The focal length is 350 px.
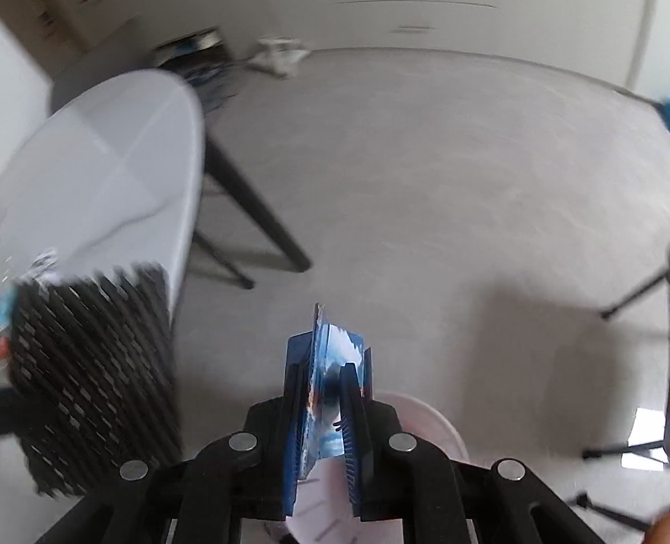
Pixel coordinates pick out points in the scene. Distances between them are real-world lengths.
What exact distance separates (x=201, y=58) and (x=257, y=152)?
1.253 m

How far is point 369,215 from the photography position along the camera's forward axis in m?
1.209

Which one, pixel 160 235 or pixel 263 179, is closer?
pixel 160 235

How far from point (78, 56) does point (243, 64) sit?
4.803 feet

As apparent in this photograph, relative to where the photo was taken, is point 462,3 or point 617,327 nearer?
point 617,327

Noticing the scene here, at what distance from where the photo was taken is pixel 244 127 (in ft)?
5.337

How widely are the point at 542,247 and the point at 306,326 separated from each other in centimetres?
81.5

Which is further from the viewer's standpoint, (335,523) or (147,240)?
(335,523)

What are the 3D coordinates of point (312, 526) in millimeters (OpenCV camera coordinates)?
(-28, 361, 405)

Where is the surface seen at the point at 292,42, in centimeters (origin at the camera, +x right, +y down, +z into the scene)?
(-22.9, -133.2, 170.5)

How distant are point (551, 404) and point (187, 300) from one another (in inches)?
49.59

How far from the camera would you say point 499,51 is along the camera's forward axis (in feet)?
4.626

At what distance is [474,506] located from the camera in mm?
64

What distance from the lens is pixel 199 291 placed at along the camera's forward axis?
1.231m

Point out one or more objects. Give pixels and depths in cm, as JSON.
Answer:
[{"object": "white round table", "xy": [120, 163], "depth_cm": 43.7}]

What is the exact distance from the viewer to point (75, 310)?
0.155 meters

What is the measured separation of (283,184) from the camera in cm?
137.2

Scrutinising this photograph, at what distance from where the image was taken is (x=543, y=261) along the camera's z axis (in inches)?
38.87
